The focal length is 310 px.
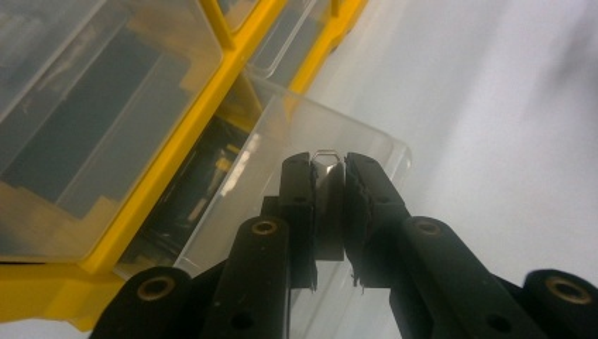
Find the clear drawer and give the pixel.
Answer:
(332, 127)

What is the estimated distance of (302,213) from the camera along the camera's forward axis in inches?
3.05

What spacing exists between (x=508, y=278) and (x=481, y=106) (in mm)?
138

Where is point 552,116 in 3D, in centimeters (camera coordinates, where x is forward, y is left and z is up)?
(25.0, -20.8, 4.4)

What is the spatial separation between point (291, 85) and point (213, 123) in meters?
0.07

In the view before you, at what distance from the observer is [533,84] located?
0.851ft

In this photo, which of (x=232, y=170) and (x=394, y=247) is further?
(x=232, y=170)

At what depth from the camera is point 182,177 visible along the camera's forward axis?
0.25m

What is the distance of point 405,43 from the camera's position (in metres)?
0.28

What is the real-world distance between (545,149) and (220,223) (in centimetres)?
25.6

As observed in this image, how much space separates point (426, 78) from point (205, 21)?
0.684ft

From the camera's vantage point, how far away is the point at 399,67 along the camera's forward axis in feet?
0.90

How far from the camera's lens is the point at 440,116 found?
0.26 metres

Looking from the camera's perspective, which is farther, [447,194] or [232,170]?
[447,194]

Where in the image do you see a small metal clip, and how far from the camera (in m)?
(326,160), 0.092 m

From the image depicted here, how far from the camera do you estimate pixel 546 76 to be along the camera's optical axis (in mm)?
260

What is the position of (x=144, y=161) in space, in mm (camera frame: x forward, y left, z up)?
(137, 69, 4)

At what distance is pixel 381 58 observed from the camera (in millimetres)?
280

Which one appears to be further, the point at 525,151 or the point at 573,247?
the point at 525,151
